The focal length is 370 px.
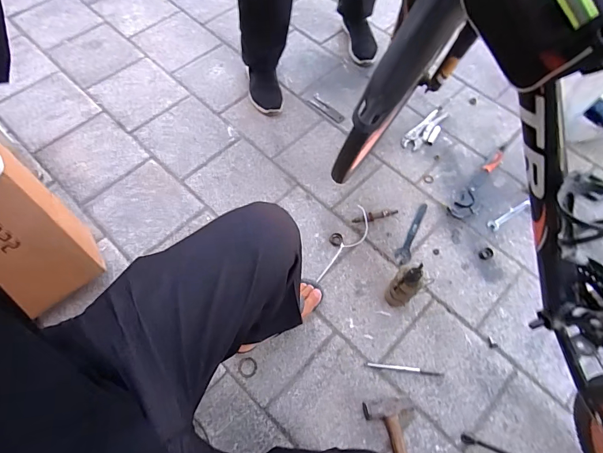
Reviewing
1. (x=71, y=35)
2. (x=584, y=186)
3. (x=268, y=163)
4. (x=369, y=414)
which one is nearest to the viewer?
(x=584, y=186)

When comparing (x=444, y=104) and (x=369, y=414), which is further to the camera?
(x=444, y=104)

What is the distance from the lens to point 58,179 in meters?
1.041

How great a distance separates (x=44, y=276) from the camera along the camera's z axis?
795 mm

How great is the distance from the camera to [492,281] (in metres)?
0.995

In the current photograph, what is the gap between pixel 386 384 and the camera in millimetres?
863

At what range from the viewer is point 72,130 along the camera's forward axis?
112.8cm

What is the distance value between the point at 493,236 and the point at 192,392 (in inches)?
36.72

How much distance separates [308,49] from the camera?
4.508 feet

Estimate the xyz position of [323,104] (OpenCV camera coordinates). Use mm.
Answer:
(75, -412, 1248)

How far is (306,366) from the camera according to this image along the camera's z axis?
0.874 m

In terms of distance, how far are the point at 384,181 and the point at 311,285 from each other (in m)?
0.407

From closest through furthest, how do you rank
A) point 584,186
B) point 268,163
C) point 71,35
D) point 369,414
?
point 584,186, point 369,414, point 268,163, point 71,35

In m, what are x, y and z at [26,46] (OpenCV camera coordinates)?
(-0.930, -0.607, 1.250)

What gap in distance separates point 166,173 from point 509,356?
3.437 ft

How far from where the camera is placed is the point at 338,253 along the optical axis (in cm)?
100.4

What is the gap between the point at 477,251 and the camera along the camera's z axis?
1.033 meters

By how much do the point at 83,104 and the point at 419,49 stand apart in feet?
3.502

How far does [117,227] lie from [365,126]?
739 mm

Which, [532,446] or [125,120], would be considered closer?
[532,446]

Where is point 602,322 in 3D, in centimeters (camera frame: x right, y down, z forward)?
(44.7, 14.2, 54.2)

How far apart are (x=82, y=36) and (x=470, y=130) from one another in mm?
1345

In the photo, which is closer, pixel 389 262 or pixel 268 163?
pixel 389 262
